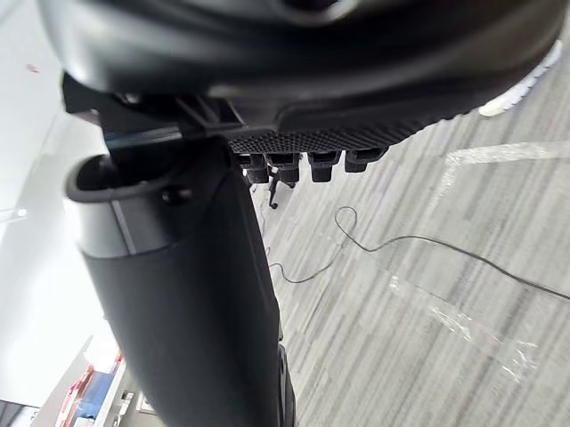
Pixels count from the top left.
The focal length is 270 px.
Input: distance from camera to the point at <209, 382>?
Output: Around 0.06m
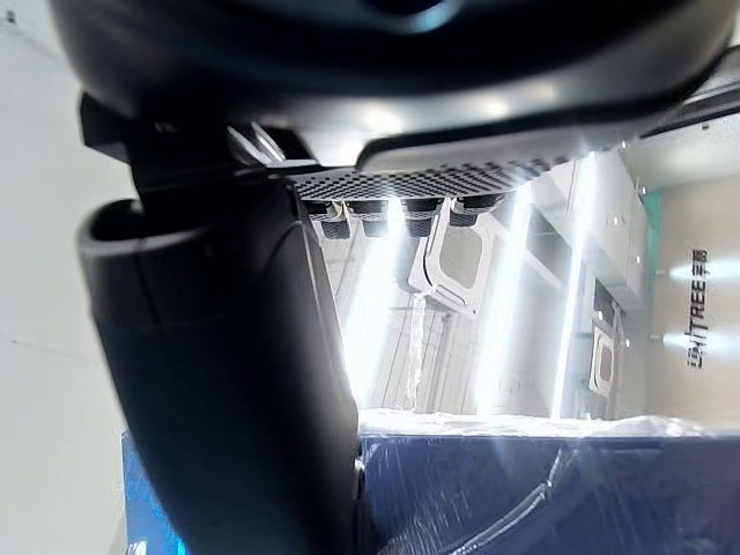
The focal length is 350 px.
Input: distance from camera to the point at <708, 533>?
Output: Around 0.07m
